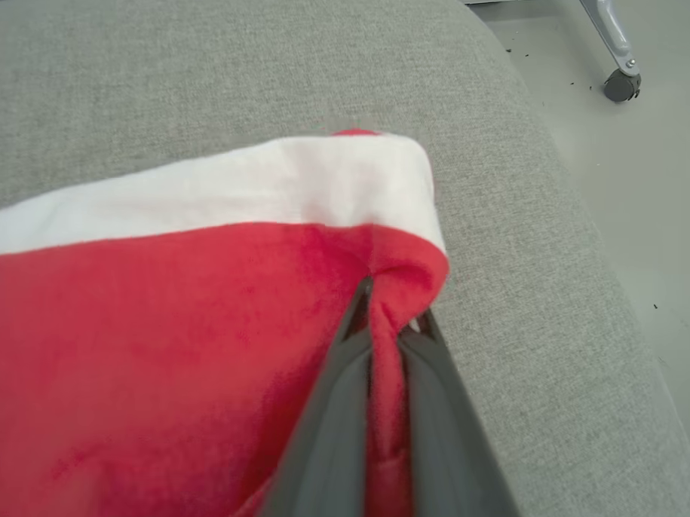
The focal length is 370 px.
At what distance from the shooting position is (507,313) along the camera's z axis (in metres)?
0.147

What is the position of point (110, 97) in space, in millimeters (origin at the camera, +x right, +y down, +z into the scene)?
(-97, -67, 159)

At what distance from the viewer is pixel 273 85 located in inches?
6.70

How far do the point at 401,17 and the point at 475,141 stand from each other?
0.267ft

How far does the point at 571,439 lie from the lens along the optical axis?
0.432 ft

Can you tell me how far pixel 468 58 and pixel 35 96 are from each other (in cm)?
20.0

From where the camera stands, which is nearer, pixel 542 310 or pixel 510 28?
pixel 542 310

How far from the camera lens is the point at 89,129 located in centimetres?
15.3

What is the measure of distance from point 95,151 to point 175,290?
7.3cm

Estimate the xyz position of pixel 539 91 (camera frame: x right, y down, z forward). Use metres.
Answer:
(0.349, -0.300, 0.637)

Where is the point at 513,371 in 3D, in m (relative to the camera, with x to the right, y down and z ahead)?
(0.065, 0.044, 0.138)

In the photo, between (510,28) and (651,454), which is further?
(510,28)

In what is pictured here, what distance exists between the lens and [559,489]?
0.126 metres

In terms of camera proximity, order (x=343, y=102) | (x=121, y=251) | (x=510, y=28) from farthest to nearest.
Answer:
(x=510, y=28) > (x=343, y=102) > (x=121, y=251)

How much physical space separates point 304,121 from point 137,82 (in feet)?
0.237

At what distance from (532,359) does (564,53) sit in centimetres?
75.9

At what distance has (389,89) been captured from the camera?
17.7 centimetres

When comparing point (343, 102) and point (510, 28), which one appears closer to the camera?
point (343, 102)

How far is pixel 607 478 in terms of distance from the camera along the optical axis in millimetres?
128

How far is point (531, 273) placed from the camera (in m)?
0.154

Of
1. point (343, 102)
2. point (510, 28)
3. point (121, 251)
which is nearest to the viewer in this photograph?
point (121, 251)

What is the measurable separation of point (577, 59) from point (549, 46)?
0.190 ft

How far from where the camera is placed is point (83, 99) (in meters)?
0.157
